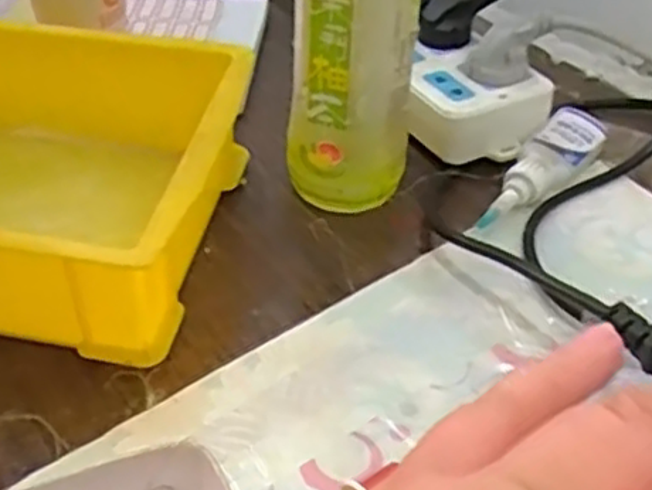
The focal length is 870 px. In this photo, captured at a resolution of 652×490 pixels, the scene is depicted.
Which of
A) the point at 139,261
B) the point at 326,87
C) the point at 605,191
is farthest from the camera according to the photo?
the point at 605,191

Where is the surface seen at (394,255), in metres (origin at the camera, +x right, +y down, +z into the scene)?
(0.036, 0.006, 0.458)

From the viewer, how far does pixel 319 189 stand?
47.1cm

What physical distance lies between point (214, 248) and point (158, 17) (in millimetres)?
237

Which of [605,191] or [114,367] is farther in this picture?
[605,191]

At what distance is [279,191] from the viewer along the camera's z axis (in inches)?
19.91

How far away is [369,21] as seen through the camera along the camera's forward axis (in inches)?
15.92

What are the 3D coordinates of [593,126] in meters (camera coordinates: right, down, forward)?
(0.157, -0.070, 0.517)

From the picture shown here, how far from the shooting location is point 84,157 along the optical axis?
0.501 meters

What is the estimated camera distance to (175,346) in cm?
40.3

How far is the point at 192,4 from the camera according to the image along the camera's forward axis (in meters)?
0.631

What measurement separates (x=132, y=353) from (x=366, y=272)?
12.7 centimetres

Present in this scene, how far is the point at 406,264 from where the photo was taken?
0.456 metres

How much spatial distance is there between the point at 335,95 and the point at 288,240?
0.275ft

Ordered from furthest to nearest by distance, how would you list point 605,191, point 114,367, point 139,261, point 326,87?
1. point 605,191
2. point 326,87
3. point 114,367
4. point 139,261

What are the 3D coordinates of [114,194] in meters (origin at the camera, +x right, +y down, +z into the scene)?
(-0.118, -0.028, 0.478)

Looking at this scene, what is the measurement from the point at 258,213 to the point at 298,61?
0.305 feet

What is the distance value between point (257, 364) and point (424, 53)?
9.23 inches

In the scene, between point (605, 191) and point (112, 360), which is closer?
point (112, 360)

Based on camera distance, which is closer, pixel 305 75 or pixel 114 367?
pixel 114 367

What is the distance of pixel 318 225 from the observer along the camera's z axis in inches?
18.65

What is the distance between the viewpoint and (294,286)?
0.435 meters

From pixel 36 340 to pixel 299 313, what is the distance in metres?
0.127
